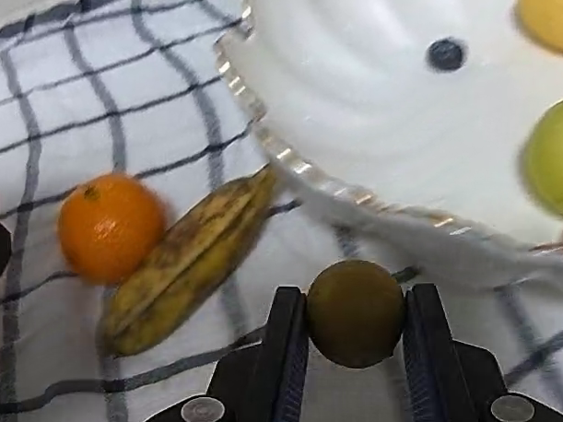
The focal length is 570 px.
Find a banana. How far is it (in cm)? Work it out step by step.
Position in the image: (188, 262)
Endpoints: (162, 239), (216, 289)
Size in pixels = √((216 - 162)² + (289 - 239)²) = 74 px
True size ≈ 2.8 cm
Distance from the camera = focal length × true size / size in pixels = 570 × 2.8 / 74 = 21.6 cm
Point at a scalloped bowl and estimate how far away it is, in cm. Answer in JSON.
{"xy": [346, 53], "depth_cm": 30.8}
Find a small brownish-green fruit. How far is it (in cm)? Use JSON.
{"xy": [353, 313], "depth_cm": 11.2}
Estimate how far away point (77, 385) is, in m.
0.185
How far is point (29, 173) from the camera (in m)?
0.281
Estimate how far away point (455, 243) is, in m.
0.149
